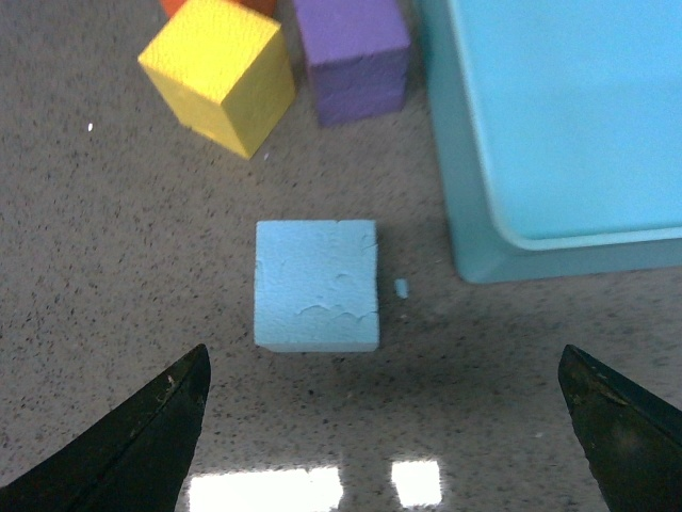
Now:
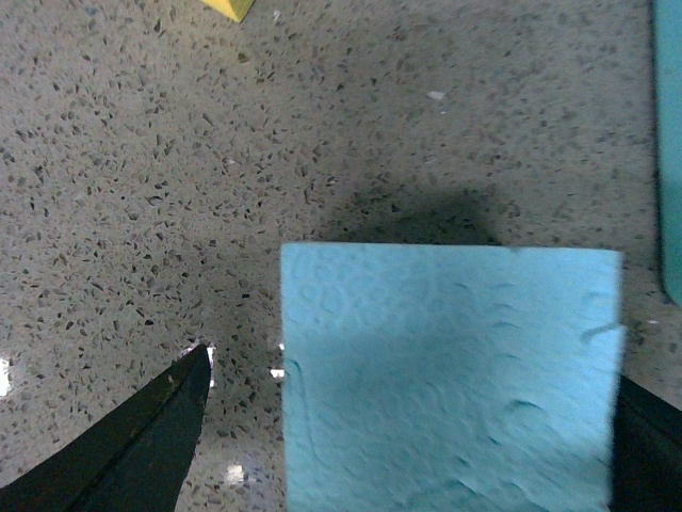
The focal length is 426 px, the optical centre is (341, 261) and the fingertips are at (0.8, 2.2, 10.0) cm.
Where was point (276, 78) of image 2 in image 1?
[265, 182]
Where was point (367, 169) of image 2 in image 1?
[307, 217]
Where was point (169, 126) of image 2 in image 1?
[214, 204]
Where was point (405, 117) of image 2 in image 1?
[325, 197]
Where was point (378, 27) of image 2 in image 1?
[312, 160]
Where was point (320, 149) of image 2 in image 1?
[284, 212]
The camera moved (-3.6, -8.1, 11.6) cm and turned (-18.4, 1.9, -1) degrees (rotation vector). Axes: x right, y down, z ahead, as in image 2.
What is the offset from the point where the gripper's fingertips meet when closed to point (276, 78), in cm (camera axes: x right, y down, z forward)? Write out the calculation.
In image 1: (265, 182)
Lens distortion: small
With the camera's turn undone = (265, 182) rotated by (18.4, -1.9, 1) degrees = (243, 23)
Disparity in y = 23 - 78 = -55 px
Pixels from centre = 23 - 261 = -238 px
Depth = (focal length * move down - pixels from centre * move ahead) / disparity = (426 * (-8.1) - (-238) * 11.6) / (-55) = (-3450.6 - (-2760.8)) / (-55) = -689.8 / (-55) = 12.5 cm
Right of the camera = (x - centre x) * depth / focal length = (276 - 341) * 12.5 / 426 = -1.9 cm
Down from the camera = (y - centre y) * depth / focal length = (78 - 261) * 12.5 / 426 = -5.4 cm
From the fingertips = (right, down, depth) - fingertips = (-1.9, -5.4, 12.5) - (0.8, 2.2, 10.0) = (-2.7, -7.6, 2.5) cm
Between the fingers? no
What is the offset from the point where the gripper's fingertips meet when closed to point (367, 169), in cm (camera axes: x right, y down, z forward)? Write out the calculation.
In image 1: (307, 217)
Lens distortion: small
With the camera's turn undone = (307, 217) rotated by (18.4, -1.9, 1) degrees = (291, 67)
Disparity in y = 67 - 169 = -102 px
Pixels from centre = 67 - 261 = -194 px
Depth = (focal length * move down - pixels from centre * move ahead) / disparity = (426 * (-8.1) - (-194) * 11.6) / (-102) = (-3450.6 - (-2250.4)) / (-102) = -1200.2 / (-102) = 11.8 cm
Right of the camera = (x - centre x) * depth / focal length = (367 - 341) * 11.8 / 426 = 0.7 cm
Down from the camera = (y - centre y) * depth / focal length = (169 - 261) * 11.8 / 426 = -2.5 cm
From the fingertips = (right, down, depth) - fingertips = (0.7, -2.5, 11.8) - (0.8, 2.2, 10.0) = (-0.1, -4.7, 1.8) cm
Between the fingers? no
